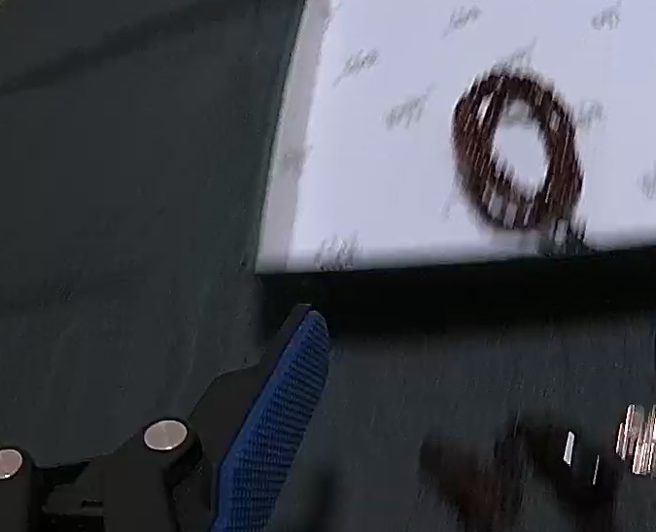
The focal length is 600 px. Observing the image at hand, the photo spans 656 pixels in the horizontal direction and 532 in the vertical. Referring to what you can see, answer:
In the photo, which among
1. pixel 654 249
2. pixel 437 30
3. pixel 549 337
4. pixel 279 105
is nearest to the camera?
pixel 654 249

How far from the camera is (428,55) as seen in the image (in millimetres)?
262

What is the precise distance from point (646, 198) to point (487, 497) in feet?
0.406

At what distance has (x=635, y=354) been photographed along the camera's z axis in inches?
6.66

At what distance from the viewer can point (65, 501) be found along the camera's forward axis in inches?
3.24

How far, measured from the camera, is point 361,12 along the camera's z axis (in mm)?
291

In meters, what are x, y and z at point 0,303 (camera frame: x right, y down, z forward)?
(-0.147, 0.022, 0.238)

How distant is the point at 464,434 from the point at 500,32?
19.1 centimetres

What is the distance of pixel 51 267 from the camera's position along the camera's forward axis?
0.242 metres

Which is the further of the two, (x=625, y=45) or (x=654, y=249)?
(x=625, y=45)

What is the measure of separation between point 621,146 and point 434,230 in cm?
8.3

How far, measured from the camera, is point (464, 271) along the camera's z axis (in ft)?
0.544

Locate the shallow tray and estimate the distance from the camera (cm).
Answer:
(299,83), 24.4 cm

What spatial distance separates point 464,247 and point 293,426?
0.383 ft

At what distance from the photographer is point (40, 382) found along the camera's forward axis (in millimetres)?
213

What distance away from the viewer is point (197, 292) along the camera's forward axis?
219mm

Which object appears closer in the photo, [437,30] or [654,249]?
[654,249]

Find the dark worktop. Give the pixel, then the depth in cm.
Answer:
[8,278], 24.4 cm

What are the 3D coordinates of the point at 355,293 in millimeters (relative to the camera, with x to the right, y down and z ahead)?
(8, 8, 181)

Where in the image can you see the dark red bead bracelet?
(518, 151)
